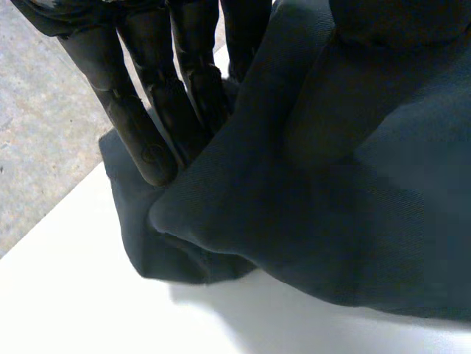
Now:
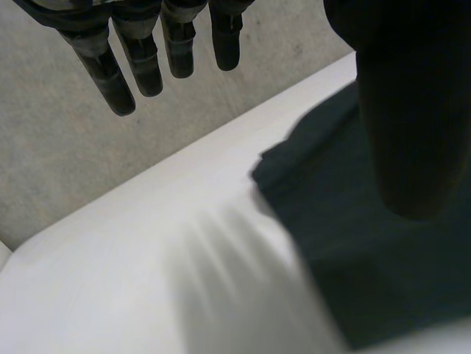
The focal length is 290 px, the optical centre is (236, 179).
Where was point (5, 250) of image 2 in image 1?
out of view
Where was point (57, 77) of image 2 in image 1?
out of view
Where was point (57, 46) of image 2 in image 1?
out of view
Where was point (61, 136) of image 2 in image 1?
out of view
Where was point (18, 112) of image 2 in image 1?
out of view
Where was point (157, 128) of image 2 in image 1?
[33, 170]
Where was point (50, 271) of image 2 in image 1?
out of view
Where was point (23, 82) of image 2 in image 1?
out of view
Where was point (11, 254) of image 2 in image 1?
out of view
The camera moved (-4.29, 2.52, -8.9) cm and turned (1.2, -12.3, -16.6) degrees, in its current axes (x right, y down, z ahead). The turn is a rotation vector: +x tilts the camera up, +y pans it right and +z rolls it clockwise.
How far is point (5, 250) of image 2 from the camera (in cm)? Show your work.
Match in image 1: out of view, so can't triangulate
Depth by eye ~ 56.5 cm
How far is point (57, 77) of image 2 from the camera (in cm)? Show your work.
Match in image 1: out of view, so can't triangulate
Depth by eye ~ 54.3 cm
